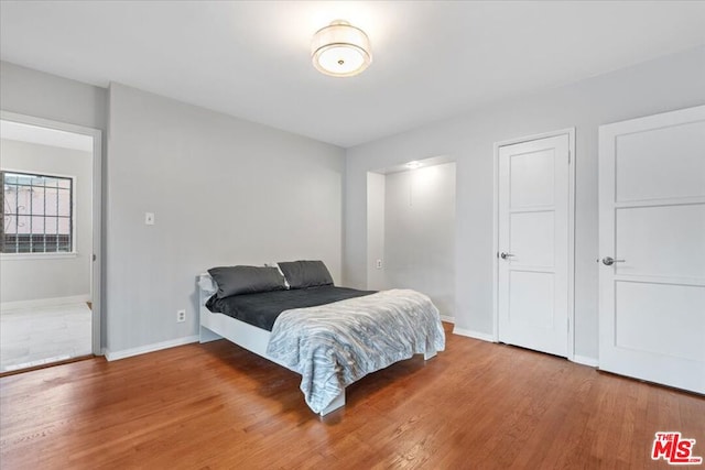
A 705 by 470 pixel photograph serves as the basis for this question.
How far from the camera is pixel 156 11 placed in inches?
80.9

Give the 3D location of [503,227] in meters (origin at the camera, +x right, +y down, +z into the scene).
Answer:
(1.58, -0.08, 3.39)

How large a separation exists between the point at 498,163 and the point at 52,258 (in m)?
6.75

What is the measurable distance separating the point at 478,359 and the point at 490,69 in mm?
2555

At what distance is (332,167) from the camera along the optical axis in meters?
4.98

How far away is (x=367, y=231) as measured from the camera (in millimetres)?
4910

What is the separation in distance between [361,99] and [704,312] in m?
3.27

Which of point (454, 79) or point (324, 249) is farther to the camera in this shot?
point (324, 249)

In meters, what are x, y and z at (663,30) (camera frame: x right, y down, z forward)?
(2.13, -1.40, 2.23)

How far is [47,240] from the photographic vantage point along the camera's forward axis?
5.32 meters

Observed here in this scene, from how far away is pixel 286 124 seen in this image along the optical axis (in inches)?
163

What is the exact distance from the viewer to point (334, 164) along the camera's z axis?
502 cm

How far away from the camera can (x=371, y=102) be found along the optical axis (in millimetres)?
3447

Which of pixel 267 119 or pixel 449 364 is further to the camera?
pixel 267 119

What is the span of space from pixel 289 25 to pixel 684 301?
3.44m

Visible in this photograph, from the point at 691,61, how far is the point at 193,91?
13.7ft

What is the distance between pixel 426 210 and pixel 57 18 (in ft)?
13.4

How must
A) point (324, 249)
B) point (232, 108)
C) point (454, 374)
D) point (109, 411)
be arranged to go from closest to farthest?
point (109, 411) < point (454, 374) < point (232, 108) < point (324, 249)

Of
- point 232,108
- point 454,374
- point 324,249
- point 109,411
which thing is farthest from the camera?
point 324,249

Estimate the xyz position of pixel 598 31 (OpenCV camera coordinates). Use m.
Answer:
(1.70, -1.41, 2.24)

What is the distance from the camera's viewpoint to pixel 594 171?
284 cm

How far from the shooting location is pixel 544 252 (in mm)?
3133
